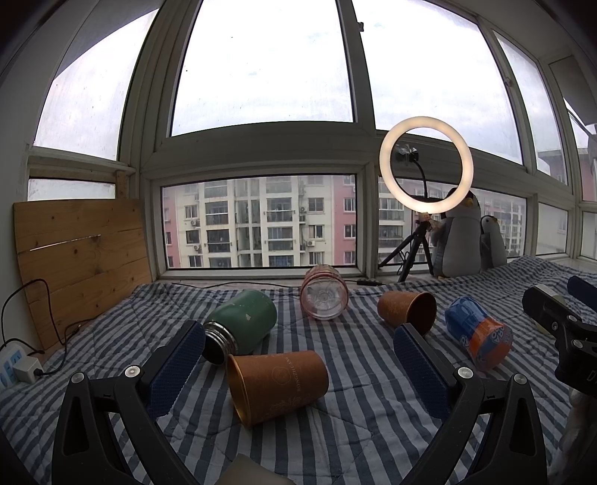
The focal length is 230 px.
Find a striped quilt and give the pixel. Answer: x=336, y=422
how far away is the brown paper cup at x=278, y=384 from the camera in this shot Answer: Roughly 168 millimetres
Point to the green flask, then give the depth in millimetres. Answer: x=243, y=321, 274 millimetres
